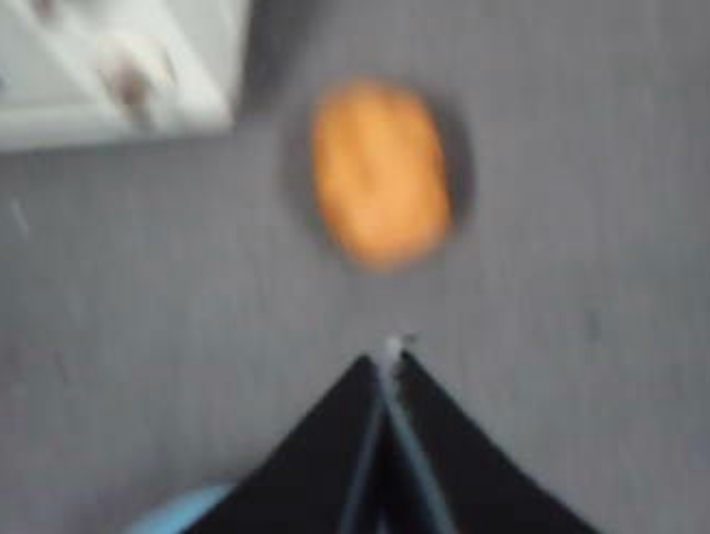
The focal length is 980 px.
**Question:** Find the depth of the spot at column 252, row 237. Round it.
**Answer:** approximately 49 centimetres

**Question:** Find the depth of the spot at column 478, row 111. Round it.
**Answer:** approximately 49 centimetres

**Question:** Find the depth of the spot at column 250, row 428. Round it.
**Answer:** approximately 45 centimetres

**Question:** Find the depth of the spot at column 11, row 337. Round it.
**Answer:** approximately 49 centimetres

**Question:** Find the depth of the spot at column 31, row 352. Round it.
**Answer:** approximately 48 centimetres

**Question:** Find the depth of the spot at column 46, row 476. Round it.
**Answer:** approximately 46 centimetres

